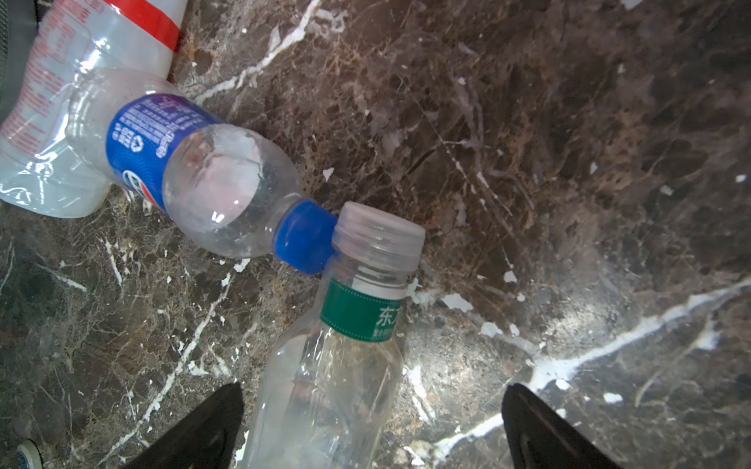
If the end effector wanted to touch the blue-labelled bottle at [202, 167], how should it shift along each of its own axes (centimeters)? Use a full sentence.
In the end effector's own frame, reaching the blue-labelled bottle at [202, 167] takes a move of 7.2 cm to the left, 6.4 cm up and 5.4 cm forward.
